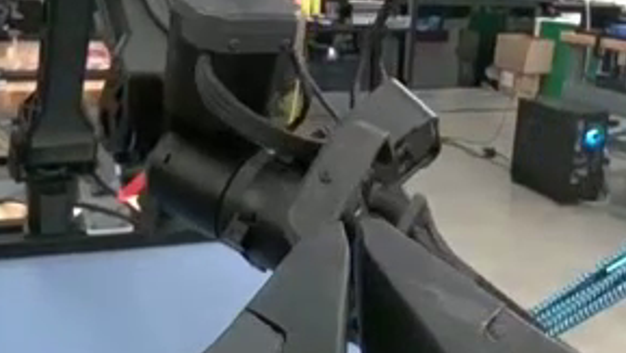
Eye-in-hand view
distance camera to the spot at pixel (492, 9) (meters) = 5.3
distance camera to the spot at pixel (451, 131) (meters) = 4.6
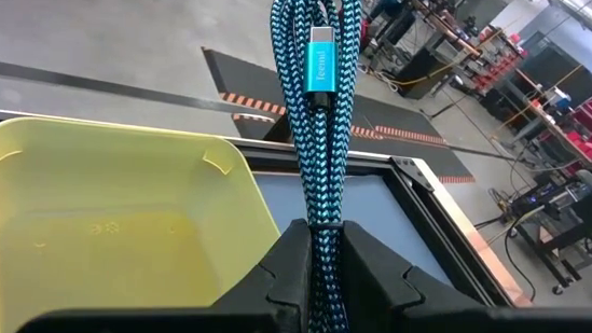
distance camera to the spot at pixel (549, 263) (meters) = 2.9
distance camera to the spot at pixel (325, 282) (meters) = 0.1
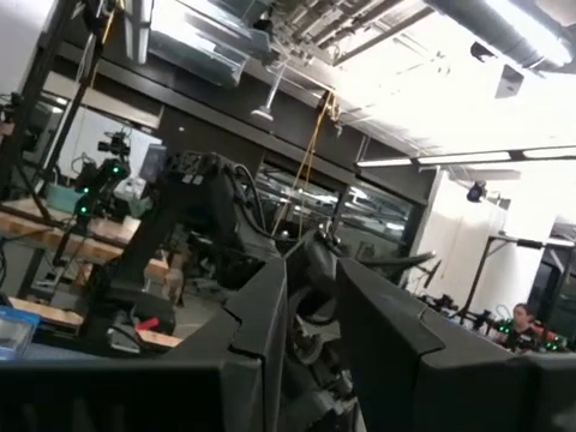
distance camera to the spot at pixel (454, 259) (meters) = 4.5
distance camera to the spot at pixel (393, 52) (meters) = 3.3
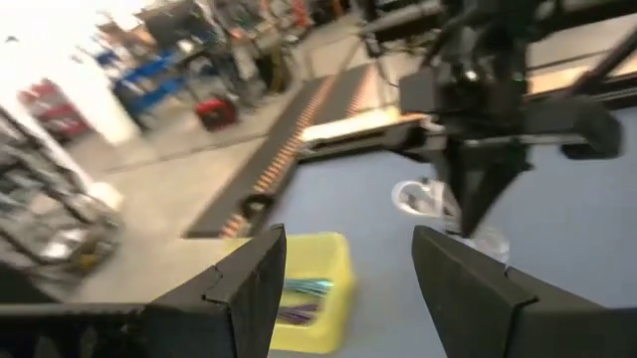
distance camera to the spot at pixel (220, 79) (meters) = 4.4
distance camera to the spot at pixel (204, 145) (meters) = 3.9
